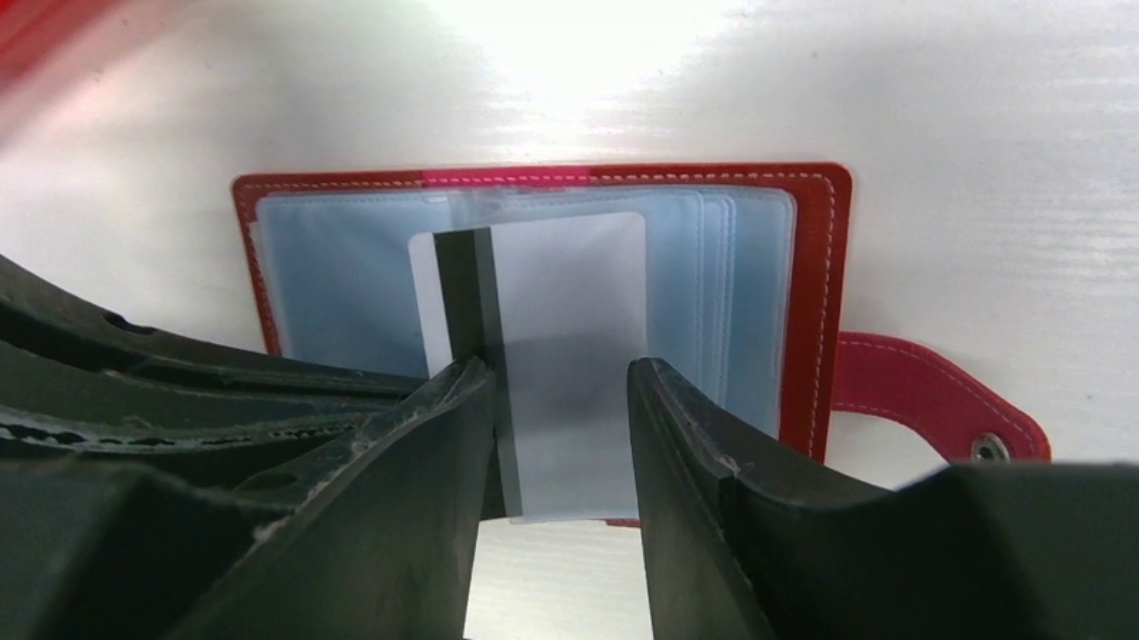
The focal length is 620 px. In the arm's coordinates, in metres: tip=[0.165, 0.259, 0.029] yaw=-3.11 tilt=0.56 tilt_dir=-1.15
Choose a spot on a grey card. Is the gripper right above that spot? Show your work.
Grey card: pixel (568, 326)
Going straight down, the gripper lands at: (567, 352)
Offset right in the image ≈ 0.000 m
Offset up in the image ≈ 0.007 m
Image right, in the arm's axes = (cos(yaw), sin(yaw)) = (cos(-3.11), sin(-3.11)) = (-1.000, -0.032)
Image up, in the arm's axes = (-sin(yaw), cos(yaw)) = (0.032, -1.000)
Move = offset right × image right + offset up × image up = 0.000 × (-1.000, -0.032) + 0.007 × (0.032, -1.000) = (0.000, -0.007) m
New position = tip + move = (0.165, 0.259) + (0.000, -0.007) = (0.165, 0.252) m
Distance to move = √(0.000² + (-0.007)²) = 0.007 m
Lined up (within 0.02 m)? 0.007 < 0.02, so yes
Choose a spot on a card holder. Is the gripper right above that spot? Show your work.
Card holder: pixel (815, 283)
Going straight down, the gripper lands at: (567, 352)
Offset right in the image ≈ 0.059 m
Offset up in the image ≈ 0.021 m
Image right, in the arm's axes = (cos(yaw), sin(yaw)) = (cos(-3.11), sin(-3.11)) = (-1.000, -0.032)
Image up, in the arm's axes = (-sin(yaw), cos(yaw)) = (0.032, -1.000)
Move = offset right × image right + offset up × image up = 0.059 × (-1.000, -0.032) + 0.021 × (0.032, -1.000) = (-0.058, -0.023) m
New position = tip + move = (0.165, 0.259) + (-0.058, -0.023) = (0.107, 0.236) m
Distance to move = √((-0.058)² + (-0.023)²) = 0.062 m
Lined up (within 0.02 m)? 0.062 ≥ 0.02, so no
